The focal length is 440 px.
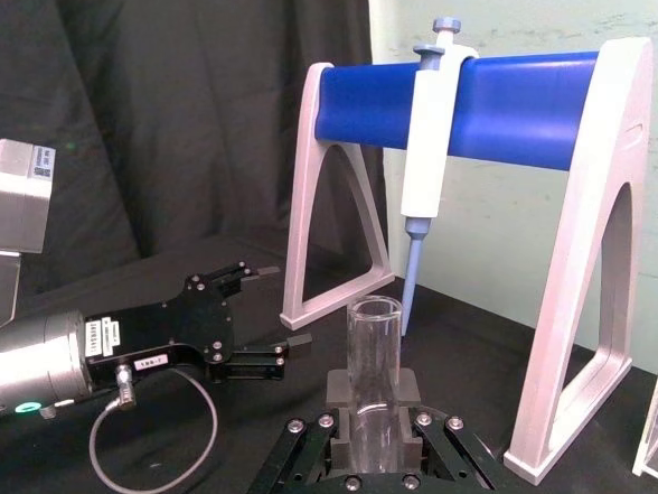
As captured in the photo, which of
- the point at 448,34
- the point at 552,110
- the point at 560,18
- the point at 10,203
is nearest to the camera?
the point at 10,203

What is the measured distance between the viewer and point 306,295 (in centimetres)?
58.4

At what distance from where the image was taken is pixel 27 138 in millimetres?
563

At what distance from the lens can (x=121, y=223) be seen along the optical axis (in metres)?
0.675

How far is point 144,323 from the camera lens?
0.311 metres

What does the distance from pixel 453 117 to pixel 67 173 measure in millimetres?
534

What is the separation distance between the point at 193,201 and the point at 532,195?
1.840 feet

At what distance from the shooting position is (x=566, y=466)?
314mm

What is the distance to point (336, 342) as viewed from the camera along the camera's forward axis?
1.576 ft

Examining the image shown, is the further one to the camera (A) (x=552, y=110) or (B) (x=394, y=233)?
(B) (x=394, y=233)

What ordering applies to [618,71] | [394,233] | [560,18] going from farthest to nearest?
1. [394,233]
2. [560,18]
3. [618,71]

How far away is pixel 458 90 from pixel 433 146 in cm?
4.5

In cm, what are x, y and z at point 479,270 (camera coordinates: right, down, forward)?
(29.1, 4.5, 84.5)

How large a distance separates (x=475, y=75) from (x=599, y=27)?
1.298 ft

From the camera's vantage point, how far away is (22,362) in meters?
0.266

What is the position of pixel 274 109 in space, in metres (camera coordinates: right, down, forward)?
(-0.094, -0.239, 0.764)

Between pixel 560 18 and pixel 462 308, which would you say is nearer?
pixel 462 308

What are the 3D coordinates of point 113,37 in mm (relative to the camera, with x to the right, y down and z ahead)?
(-295, -288, 604)

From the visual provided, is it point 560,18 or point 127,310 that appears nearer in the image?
point 127,310

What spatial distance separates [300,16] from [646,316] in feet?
2.369

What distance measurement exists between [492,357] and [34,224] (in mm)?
398

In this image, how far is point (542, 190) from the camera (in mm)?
692

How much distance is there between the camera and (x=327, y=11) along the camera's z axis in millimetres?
744
